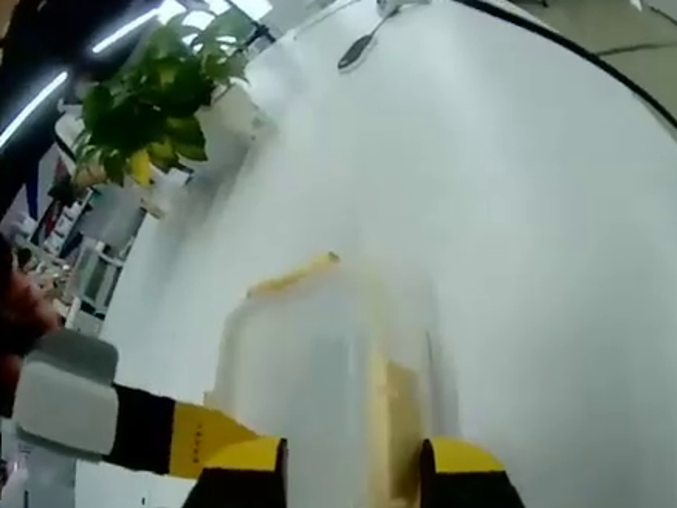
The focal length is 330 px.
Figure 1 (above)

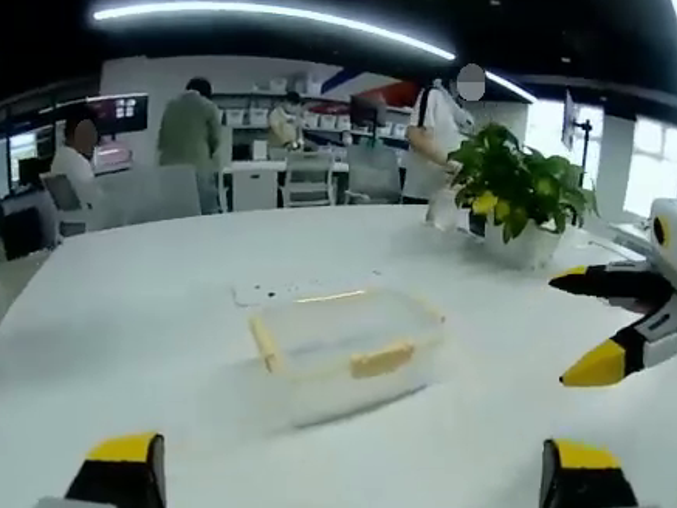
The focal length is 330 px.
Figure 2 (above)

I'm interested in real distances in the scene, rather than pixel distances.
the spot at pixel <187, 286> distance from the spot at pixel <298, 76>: 582.4 centimeters.
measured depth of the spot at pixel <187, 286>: 50.2 centimeters.
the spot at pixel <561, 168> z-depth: 59.9 centimeters.
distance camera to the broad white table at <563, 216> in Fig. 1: 16.5 centimeters.
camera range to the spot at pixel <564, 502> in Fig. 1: 8.9 centimeters.
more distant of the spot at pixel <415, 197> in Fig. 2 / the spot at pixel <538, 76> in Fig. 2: The spot at pixel <538, 76> in Fig. 2.
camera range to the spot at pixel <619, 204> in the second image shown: 327.9 centimeters.
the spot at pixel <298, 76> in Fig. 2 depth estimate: 528.6 centimeters.
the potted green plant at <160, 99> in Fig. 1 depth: 41.6 centimeters.
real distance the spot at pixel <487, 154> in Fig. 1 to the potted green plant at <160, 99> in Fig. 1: 46.7 centimeters.
